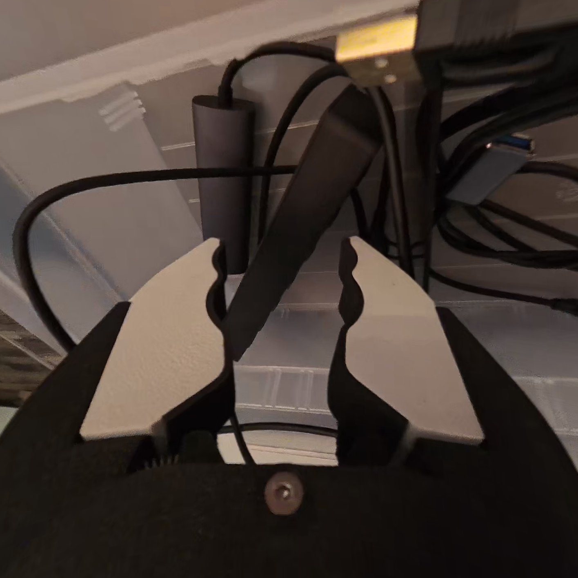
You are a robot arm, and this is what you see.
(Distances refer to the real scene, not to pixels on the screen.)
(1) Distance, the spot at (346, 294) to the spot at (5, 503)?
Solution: My estimate is 8.5 centimeters.
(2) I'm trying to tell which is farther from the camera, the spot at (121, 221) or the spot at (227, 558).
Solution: the spot at (121, 221)
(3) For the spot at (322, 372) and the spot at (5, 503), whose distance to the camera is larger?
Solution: That would be the spot at (322, 372).
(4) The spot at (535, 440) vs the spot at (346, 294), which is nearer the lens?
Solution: That would be the spot at (535, 440).
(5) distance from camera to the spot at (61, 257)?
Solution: Around 27.2 centimeters.
